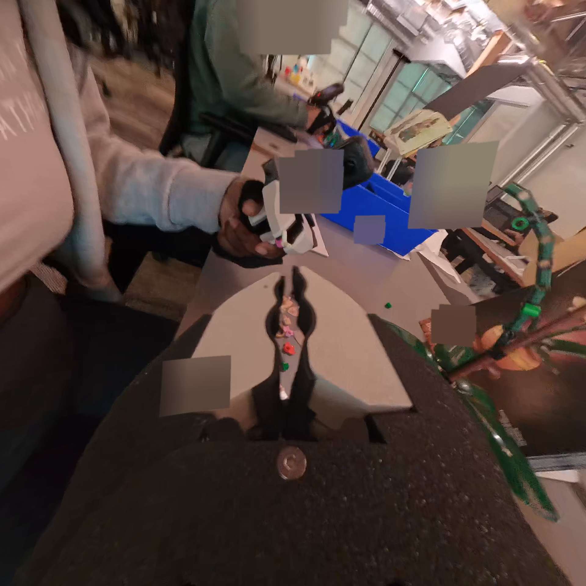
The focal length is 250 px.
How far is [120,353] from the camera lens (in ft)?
1.01

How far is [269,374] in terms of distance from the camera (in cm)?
7.1

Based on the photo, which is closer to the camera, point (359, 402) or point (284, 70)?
point (359, 402)

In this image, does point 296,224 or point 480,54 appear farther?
point 480,54

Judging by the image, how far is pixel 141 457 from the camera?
0.05 metres

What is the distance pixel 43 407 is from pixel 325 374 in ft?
0.99

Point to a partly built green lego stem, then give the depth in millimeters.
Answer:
(539,285), 168 millimeters

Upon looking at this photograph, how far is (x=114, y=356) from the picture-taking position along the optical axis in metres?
0.30

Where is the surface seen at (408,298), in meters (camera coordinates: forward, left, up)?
(0.511, -0.240, -0.012)

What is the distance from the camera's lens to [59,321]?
269 mm

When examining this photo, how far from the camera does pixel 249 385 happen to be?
6.8cm

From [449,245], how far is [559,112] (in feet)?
13.70

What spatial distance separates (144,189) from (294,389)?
0.947 feet

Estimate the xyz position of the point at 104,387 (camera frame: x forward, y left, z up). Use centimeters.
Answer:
(28.1, 21.5, -10.8)

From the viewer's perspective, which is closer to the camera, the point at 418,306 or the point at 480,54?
the point at 418,306

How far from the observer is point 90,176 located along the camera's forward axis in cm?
24.6

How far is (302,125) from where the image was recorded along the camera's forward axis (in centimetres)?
93.6

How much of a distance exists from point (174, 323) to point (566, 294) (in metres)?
0.53
